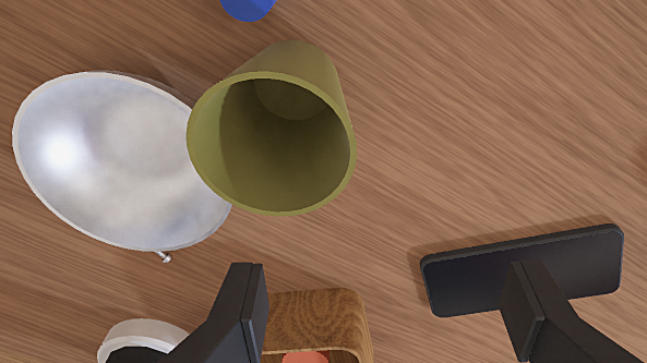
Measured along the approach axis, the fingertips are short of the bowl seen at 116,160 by 0.159 m.
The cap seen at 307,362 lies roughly 0.297 m from the fingertips.
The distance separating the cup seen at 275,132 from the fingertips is 0.155 m.
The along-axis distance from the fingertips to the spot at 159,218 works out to 0.142 m.
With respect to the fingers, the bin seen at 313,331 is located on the left.
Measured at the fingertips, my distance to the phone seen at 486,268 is 0.238 m.
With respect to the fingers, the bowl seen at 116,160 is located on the left.
